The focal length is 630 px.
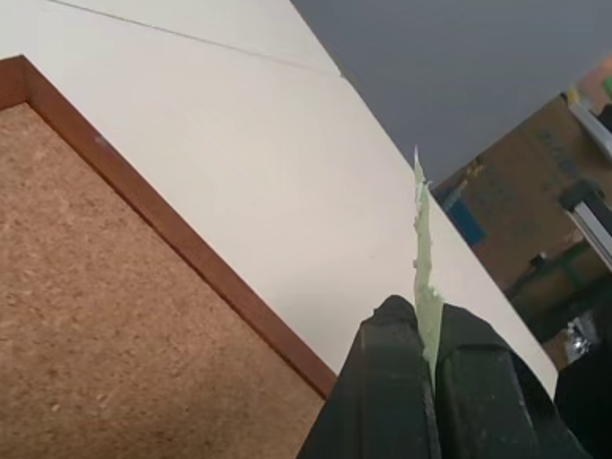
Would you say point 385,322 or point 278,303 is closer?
point 385,322

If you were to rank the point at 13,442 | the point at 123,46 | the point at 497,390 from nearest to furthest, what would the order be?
the point at 497,390, the point at 13,442, the point at 123,46

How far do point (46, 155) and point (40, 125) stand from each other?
1.6cm

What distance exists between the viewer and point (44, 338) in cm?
18.6

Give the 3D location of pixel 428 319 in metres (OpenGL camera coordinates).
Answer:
(0.017, -0.013, -0.085)

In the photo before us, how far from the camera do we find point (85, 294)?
20.8 centimetres

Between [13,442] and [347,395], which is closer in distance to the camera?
[347,395]

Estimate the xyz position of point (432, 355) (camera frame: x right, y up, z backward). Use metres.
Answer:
(0.016, -0.016, -0.076)

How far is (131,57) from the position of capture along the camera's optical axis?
348 millimetres

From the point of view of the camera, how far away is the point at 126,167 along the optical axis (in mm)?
263

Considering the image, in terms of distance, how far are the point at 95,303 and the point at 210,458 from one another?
2.48 inches

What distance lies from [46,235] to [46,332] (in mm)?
38

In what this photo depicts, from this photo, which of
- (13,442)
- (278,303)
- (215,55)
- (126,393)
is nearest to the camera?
(13,442)

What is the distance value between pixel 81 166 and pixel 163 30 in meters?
0.184

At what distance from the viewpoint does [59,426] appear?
0.558ft

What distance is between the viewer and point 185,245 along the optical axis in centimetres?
26.2

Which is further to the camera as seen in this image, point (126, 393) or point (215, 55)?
point (215, 55)

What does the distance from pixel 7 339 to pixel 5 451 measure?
0.108ft

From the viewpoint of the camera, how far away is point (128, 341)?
0.208 meters

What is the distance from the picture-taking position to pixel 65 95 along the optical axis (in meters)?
0.282

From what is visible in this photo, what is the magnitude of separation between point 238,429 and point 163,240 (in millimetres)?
84

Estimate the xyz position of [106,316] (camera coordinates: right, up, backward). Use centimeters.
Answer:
(-6.5, -2.9, -20.8)

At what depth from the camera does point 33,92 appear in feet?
0.821
